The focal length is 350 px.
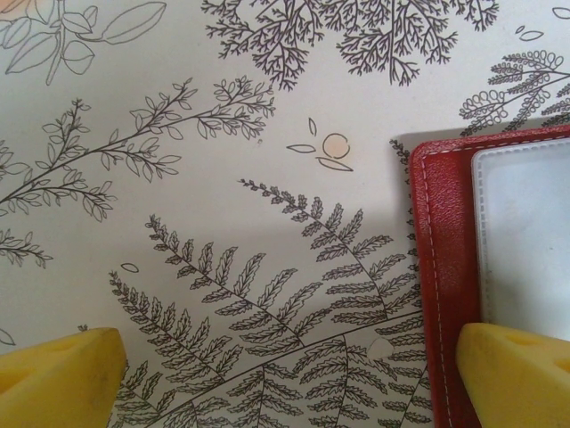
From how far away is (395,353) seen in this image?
9.7cm

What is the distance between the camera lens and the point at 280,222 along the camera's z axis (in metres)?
0.098

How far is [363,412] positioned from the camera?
0.097m

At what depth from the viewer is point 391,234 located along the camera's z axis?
0.317 feet

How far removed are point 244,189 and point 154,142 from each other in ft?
0.096

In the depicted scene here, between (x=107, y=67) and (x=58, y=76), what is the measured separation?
1.5 centimetres

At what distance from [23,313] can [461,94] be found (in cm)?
14.0

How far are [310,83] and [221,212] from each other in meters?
0.044

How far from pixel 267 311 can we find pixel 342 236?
1.17 inches

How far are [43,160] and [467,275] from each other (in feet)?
0.401

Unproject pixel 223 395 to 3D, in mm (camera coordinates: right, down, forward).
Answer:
(-19, 52, 99)

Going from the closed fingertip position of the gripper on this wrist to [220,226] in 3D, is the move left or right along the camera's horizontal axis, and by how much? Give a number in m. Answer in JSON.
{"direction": "left", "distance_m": 0.021}

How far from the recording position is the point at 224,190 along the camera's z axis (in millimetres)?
98

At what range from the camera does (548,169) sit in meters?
0.086

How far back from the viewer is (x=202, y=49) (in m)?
0.098

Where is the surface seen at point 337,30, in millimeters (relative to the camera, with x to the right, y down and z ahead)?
(14, -52, 97)

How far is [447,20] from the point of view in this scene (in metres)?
0.096

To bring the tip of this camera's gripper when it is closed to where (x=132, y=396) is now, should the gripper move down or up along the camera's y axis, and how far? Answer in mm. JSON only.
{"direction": "down", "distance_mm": 18}

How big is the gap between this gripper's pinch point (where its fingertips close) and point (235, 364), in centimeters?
1.9

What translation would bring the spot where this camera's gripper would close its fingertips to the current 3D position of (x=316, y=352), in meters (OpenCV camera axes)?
(0.006, 0.005, 0.004)

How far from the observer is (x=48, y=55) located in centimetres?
10.0

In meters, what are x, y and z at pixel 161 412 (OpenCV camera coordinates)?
(-0.037, 0.057, 0.099)
